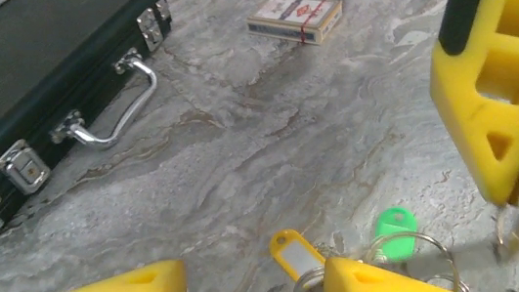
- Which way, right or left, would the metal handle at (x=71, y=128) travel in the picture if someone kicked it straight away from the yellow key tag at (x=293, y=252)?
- left
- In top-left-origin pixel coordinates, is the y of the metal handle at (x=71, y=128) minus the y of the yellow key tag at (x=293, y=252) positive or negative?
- negative
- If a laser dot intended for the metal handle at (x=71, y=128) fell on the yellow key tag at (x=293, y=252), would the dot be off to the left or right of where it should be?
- right
